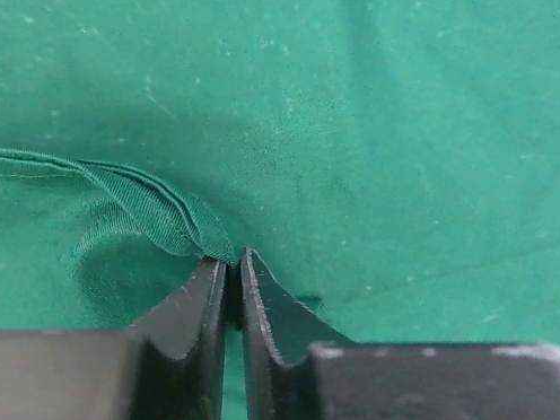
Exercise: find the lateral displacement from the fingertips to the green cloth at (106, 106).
5.3 cm to the left
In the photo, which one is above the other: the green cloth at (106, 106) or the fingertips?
the green cloth at (106, 106)
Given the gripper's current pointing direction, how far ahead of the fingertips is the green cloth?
about 6.6 cm
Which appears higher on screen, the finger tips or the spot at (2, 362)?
the finger tips
